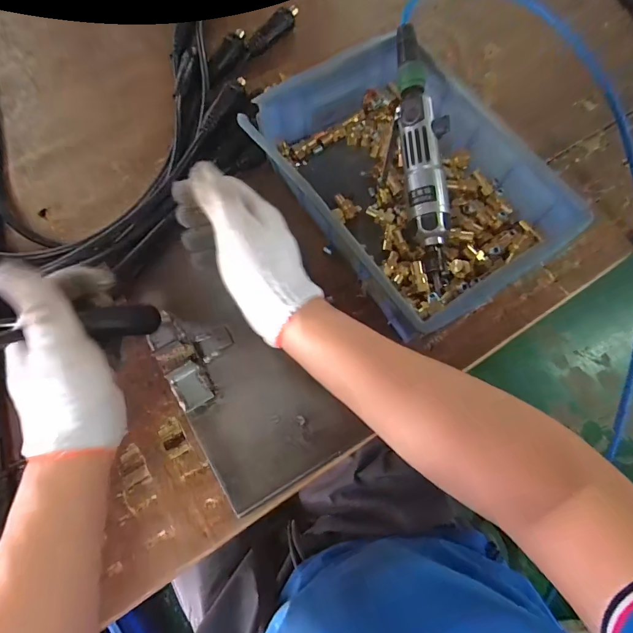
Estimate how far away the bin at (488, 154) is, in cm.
41.1
